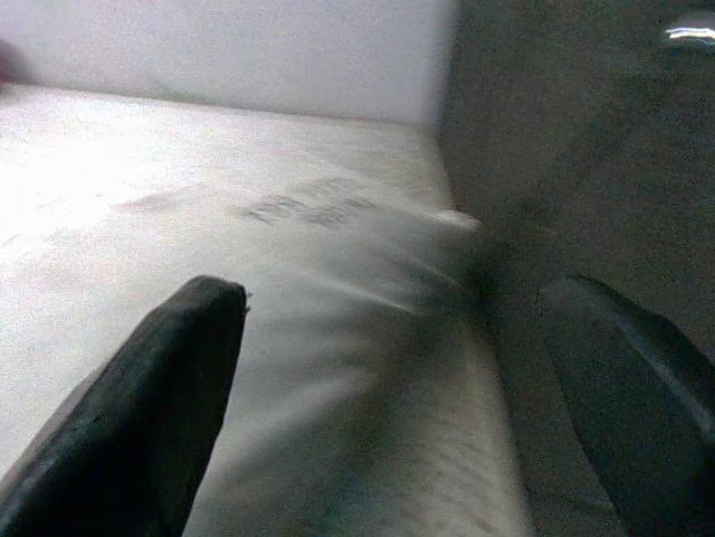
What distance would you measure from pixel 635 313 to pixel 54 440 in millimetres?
89

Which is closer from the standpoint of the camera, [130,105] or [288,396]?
[288,396]

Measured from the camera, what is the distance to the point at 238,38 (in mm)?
850

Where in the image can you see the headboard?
(559, 145)

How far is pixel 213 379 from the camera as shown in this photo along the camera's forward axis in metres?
0.086

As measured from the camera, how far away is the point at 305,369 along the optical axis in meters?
0.244

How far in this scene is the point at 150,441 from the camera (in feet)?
0.203

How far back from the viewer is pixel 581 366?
88mm

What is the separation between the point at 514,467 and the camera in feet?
1.056

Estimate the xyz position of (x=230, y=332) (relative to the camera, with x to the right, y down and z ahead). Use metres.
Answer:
(-0.027, 0.014, 0.097)

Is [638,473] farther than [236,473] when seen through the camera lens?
No

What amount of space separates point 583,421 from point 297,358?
0.583 feet

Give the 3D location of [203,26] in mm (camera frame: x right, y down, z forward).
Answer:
(-288, -442, 841)

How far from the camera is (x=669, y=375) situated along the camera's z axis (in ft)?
0.215

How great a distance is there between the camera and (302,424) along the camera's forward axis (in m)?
0.228

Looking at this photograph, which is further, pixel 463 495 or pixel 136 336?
pixel 463 495

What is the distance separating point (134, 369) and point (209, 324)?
0.061ft
